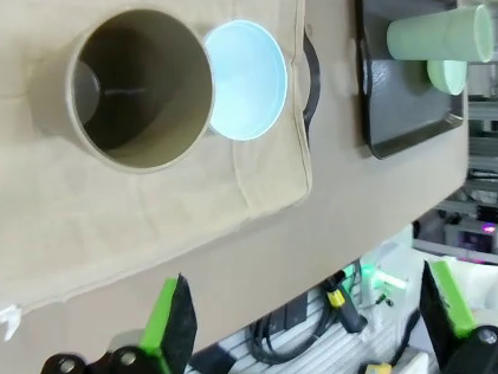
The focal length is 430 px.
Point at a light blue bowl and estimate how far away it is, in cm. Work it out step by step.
Location: (249, 71)
Edge pixels: (242, 21), (251, 139)
Span in pixels = √((251 - 242)² + (139 - 21)²) = 118 px
Actual span ≈ 11.3 cm
Distance from the camera = focal length · actual span / span in pixels = 430 · 11.3 / 118 = 41.2 cm
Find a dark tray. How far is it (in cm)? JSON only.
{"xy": [403, 110], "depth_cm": 74.2}
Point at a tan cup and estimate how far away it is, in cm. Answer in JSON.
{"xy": [125, 92], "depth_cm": 32.4}
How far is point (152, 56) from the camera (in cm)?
27.0
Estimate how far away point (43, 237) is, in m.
0.312
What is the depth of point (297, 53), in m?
0.510
